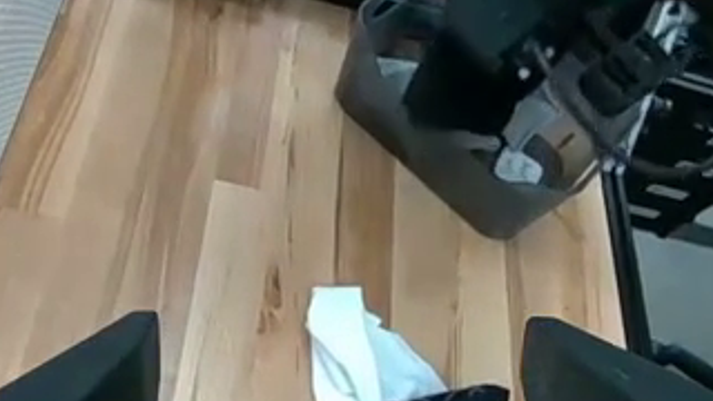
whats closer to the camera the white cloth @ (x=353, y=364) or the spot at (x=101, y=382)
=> The spot at (x=101, y=382)
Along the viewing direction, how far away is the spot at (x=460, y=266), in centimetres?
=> 53.3 centimetres
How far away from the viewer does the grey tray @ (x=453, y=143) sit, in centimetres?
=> 52.8 centimetres
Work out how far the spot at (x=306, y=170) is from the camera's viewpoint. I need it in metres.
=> 0.530 metres
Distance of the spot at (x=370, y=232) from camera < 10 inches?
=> No
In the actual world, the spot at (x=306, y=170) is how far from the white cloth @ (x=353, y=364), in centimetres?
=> 15.9 centimetres
